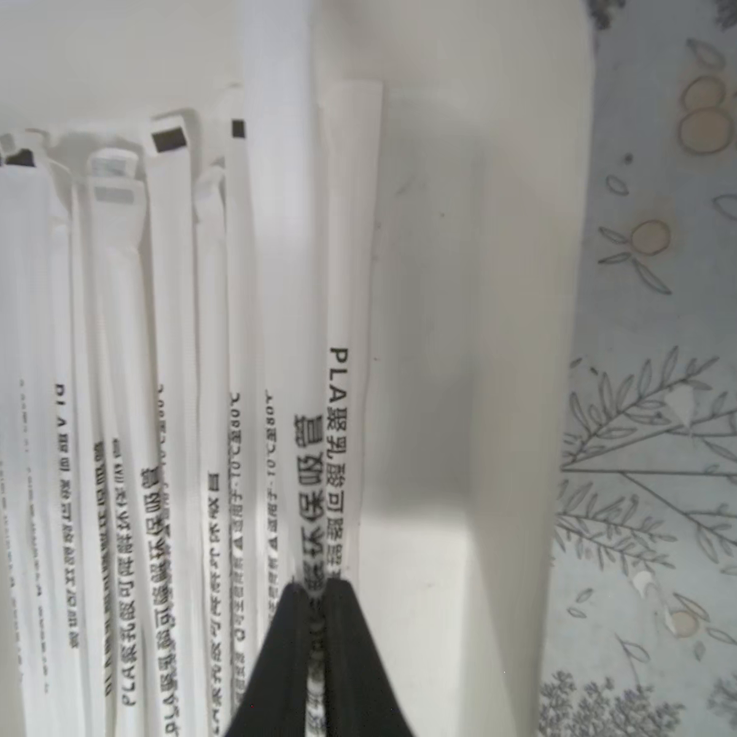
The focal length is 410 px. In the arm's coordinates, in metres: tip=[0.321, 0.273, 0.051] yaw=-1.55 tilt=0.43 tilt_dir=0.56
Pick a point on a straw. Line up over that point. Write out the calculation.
Straw: pixel (349, 319)
Where the gripper would land: (341, 539)
Offset right in the image ≈ 0.001 m
Offset up in the image ≈ 0.061 m
Image right, in the arm's axes = (cos(yaw), sin(yaw)) = (cos(-1.55), sin(-1.55)) = (0.021, -1.000)
Image up, in the arm's axes = (-sin(yaw), cos(yaw)) = (1.000, 0.021)
Move = offset right × image right + offset up × image up = 0.001 × (0.021, -1.000) + 0.061 × (1.000, 0.021) = (0.061, 0.000) m
Target = tip + move = (0.321, 0.273) + (0.061, 0.000) = (0.382, 0.273) m
Length of the move = √(0.061² + 0.000²) = 0.061 m
Lined up before moving (within 0.02 m)? 0.061 ≥ 0.02, so no
